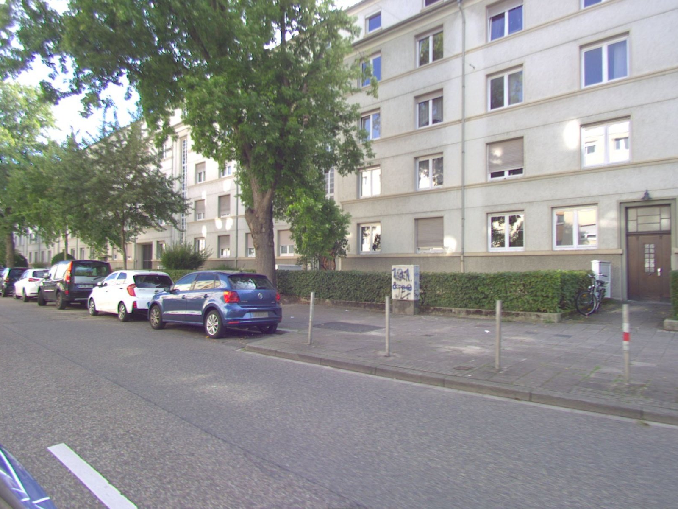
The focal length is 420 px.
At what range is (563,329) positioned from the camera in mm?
8955

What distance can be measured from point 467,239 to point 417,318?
8765mm

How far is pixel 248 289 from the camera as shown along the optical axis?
8.98 m

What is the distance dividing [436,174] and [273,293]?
13761 mm

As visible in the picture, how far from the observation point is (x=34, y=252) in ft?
222

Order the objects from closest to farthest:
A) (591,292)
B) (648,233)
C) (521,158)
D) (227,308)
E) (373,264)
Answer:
(227,308)
(591,292)
(648,233)
(521,158)
(373,264)

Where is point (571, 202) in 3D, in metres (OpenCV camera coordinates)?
(8.94, -1.93, 16.19)

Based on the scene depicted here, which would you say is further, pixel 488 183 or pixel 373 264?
pixel 373 264

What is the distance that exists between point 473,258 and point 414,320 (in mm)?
8987

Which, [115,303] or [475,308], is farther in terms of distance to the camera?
[115,303]

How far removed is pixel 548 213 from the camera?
55.0 feet

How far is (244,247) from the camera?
30.3 metres

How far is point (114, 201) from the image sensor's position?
2165 cm

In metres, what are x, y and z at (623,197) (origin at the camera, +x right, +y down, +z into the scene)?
(10.22, -1.98, 15.07)

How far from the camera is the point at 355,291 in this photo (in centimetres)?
1392

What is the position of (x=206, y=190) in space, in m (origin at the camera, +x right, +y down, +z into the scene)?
(-10.62, -4.99, 33.95)

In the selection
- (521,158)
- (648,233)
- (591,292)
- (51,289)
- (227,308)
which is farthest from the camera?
(521,158)

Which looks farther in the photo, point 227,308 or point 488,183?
point 488,183

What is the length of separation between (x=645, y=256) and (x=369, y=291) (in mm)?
10070

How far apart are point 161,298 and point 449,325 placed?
7.04 metres

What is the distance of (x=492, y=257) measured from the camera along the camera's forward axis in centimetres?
1821

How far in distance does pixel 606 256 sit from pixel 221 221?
82.9ft

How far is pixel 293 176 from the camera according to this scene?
1612 centimetres
